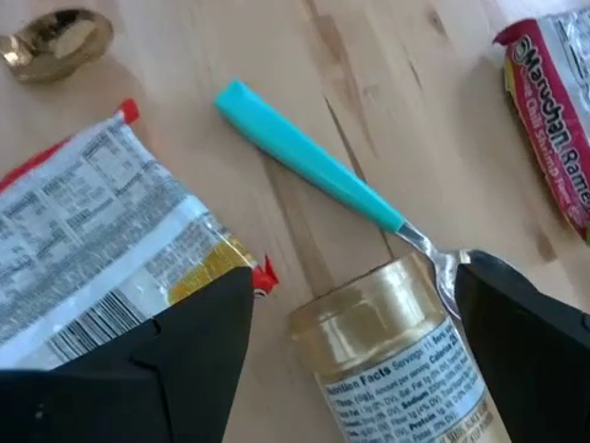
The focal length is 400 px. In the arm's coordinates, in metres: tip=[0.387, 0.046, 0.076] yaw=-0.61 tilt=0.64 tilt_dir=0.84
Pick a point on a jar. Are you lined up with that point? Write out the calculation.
Jar: pixel (396, 357)
Spot straight below the gripper: (348, 296)
Gap right in the image: about 0.016 m
Gap up in the image: about -0.019 m
Image right, in the arm's axes = (cos(yaw), sin(yaw)) = (cos(-0.61), sin(-0.61)) = (0.820, -0.573)
Image up, in the arm's axes = (-sin(yaw), cos(yaw)) = (0.573, 0.820)
Move = gap right * image right + gap up * image up = 0.016 * (0.820, -0.573) + (-0.019) * (0.573, 0.820) = (0.002, -0.025) m
New position = tip + move = (0.387, 0.046) + (0.002, -0.025) = (0.389, 0.021) m
Distance to move = sqrt(0.002^2 + (-0.025)^2) = 0.025 m
Lined up (within 0.02 m)? 0.025 >= 0.02, so no
